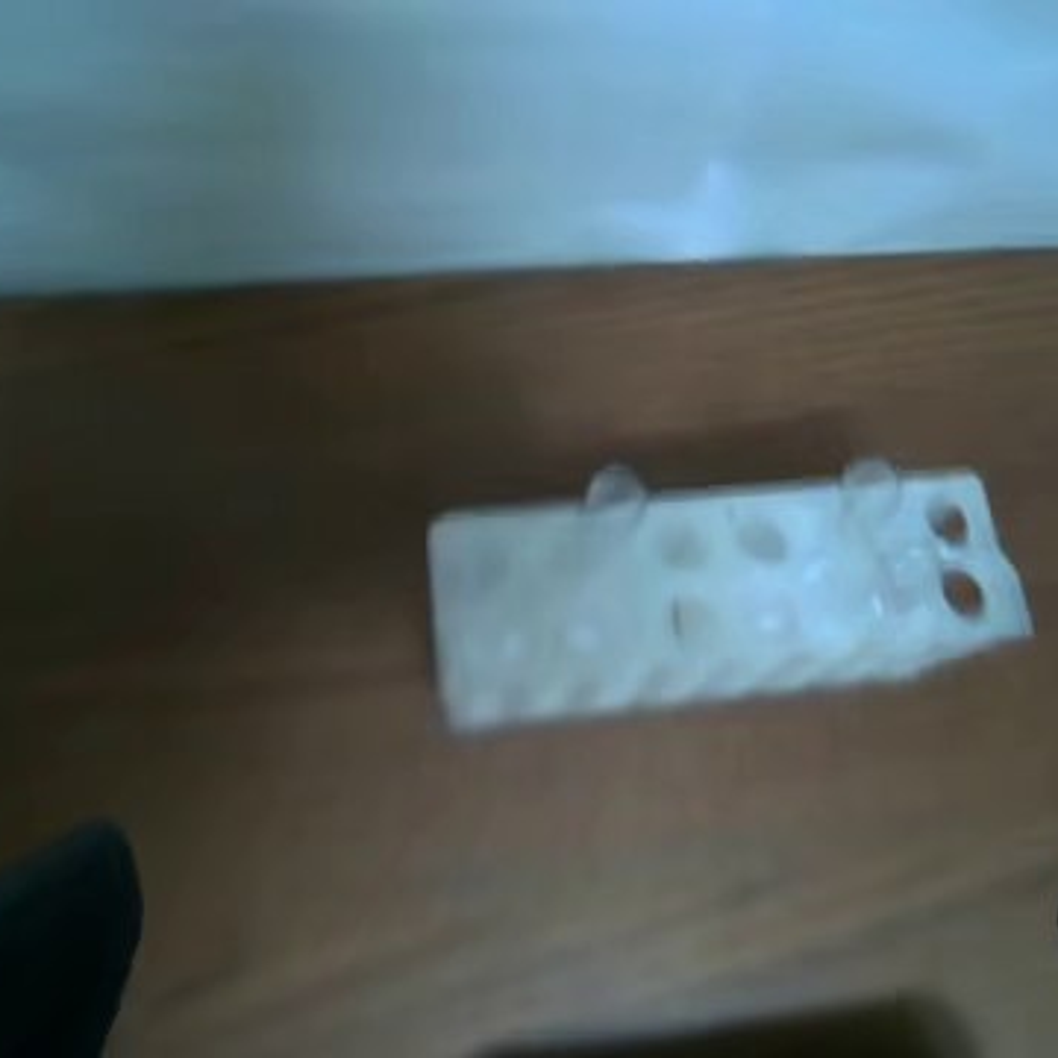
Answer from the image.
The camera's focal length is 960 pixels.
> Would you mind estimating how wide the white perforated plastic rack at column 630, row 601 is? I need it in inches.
2.5
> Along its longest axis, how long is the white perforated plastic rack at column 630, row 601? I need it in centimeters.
17.6
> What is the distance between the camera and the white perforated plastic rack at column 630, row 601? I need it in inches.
11.2
